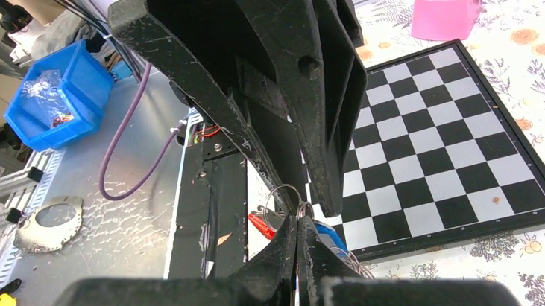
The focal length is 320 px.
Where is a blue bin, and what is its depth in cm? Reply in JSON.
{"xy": [51, 92], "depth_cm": 70.0}
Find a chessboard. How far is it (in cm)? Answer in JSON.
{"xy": [443, 149], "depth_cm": 40.0}
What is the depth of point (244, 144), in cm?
15.0
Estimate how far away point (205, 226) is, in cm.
48.1
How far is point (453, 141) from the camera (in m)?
0.401
